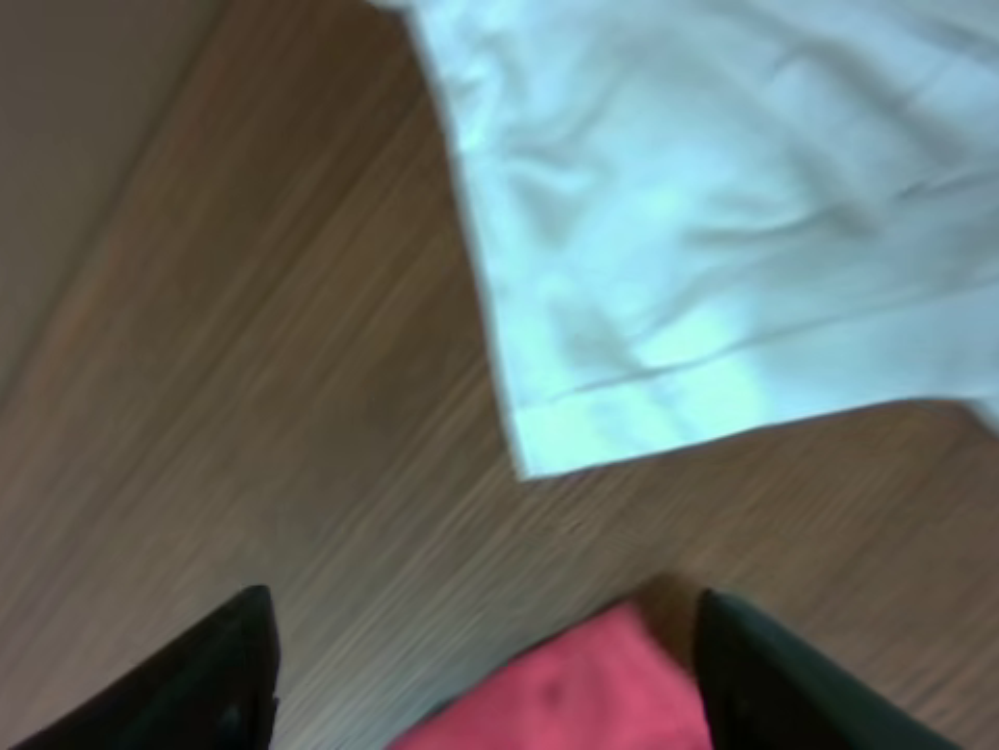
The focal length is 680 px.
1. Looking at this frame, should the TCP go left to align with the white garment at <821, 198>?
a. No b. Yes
a
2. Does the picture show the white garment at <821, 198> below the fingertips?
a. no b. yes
a
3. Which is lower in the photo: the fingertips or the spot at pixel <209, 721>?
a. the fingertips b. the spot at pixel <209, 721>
b
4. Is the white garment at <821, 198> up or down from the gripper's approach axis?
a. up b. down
a
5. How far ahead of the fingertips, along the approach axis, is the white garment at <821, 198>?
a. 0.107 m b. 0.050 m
a
